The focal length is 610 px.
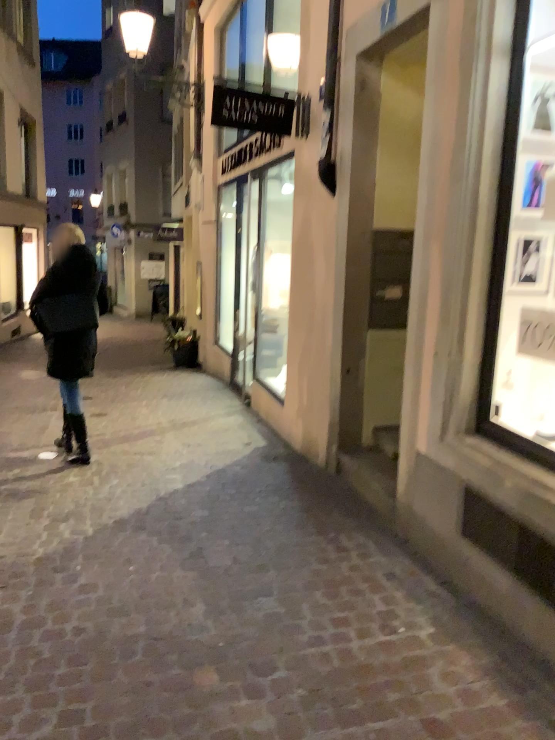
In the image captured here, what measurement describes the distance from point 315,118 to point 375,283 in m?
1.27

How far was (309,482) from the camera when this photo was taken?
4027mm

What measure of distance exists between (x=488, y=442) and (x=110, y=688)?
5.76 ft

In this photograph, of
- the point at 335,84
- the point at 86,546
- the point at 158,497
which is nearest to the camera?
the point at 86,546

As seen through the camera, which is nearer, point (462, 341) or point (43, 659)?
point (43, 659)

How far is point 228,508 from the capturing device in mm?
3539

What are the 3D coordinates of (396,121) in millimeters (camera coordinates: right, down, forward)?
(752, -1511, 3852)

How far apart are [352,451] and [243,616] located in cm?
206

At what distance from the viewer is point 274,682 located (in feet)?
6.76

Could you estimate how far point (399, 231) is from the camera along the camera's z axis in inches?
156

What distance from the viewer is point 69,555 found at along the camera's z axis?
2963 mm

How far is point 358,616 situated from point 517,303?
1548 millimetres

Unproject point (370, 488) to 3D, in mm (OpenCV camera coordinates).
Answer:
(565, 764, 3697)

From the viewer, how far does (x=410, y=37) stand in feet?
11.7

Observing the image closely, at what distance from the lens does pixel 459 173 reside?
268 centimetres

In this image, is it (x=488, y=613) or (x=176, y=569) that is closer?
(x=488, y=613)

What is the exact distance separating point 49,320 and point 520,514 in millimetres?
3264

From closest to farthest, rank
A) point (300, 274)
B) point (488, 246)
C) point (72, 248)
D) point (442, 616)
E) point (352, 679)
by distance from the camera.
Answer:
point (352, 679), point (442, 616), point (488, 246), point (72, 248), point (300, 274)

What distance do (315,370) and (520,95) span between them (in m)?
2.40

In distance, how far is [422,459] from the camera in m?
3.13

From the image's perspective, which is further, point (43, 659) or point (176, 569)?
point (176, 569)

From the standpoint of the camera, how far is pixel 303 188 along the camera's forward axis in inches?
182

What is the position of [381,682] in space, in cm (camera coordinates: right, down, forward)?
(35, 107, 205)
